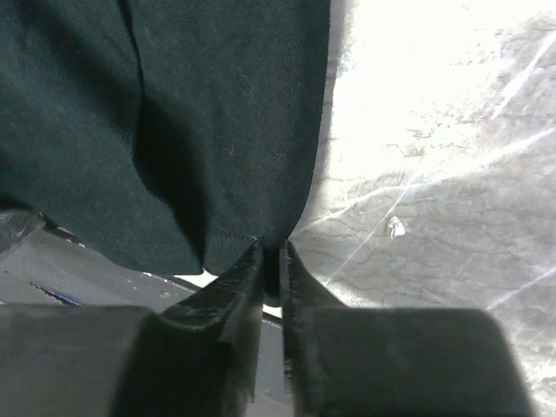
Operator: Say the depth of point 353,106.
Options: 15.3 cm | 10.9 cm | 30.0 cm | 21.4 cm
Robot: 10.9 cm
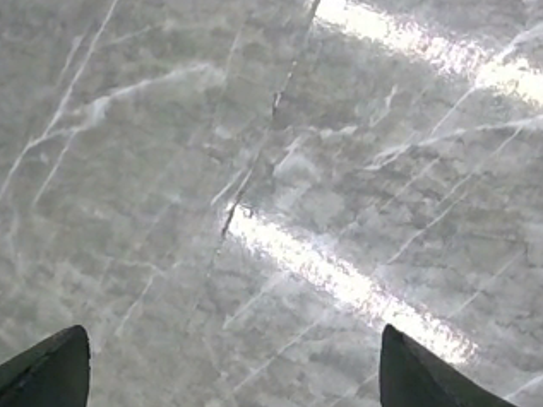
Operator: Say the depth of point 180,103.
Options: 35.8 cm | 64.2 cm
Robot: 35.8 cm
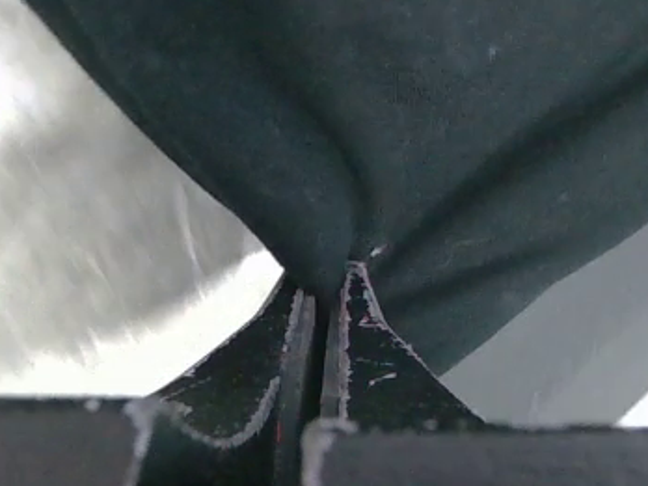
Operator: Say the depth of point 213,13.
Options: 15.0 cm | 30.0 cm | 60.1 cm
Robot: 15.0 cm
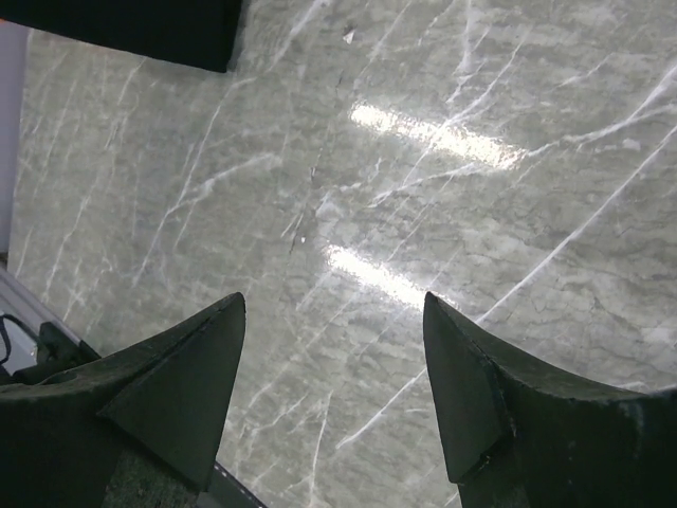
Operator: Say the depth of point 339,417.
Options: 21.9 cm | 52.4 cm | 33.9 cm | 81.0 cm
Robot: 33.9 cm
